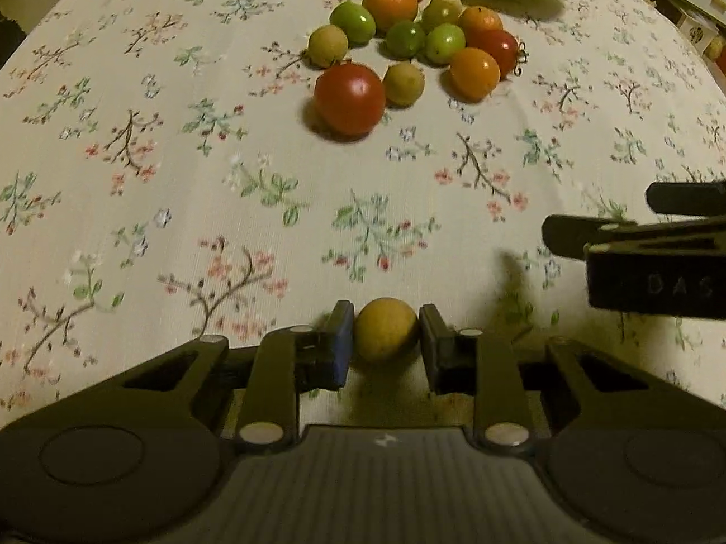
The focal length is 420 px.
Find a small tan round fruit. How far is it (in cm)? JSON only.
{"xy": [387, 322], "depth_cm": 13.6}
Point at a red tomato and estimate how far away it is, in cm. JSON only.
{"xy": [349, 92], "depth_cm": 20.7}
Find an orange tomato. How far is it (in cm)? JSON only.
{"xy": [474, 67], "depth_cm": 25.2}
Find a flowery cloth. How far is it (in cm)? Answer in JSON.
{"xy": [153, 186], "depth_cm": 18.4}
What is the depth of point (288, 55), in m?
0.257
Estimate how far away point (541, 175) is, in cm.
23.4
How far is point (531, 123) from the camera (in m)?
0.260
